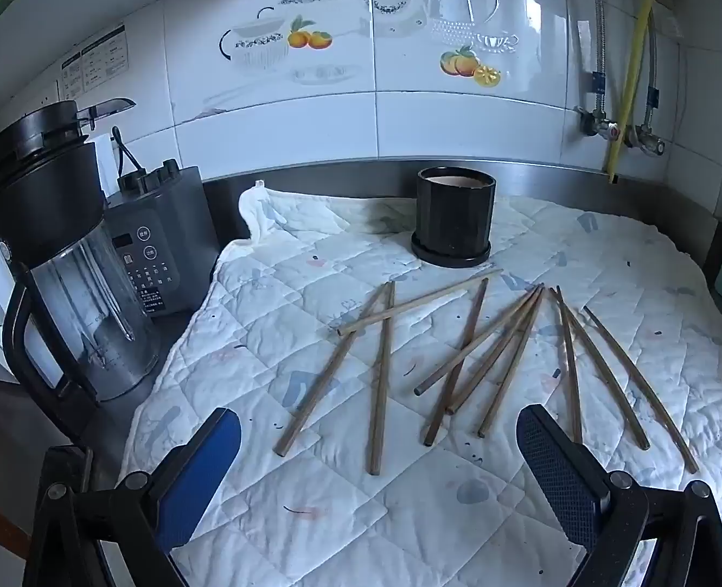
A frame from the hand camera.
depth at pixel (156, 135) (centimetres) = 44.3
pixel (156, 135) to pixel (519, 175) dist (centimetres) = 61.5
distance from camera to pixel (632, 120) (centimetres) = 41.0
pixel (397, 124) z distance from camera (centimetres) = 47.0
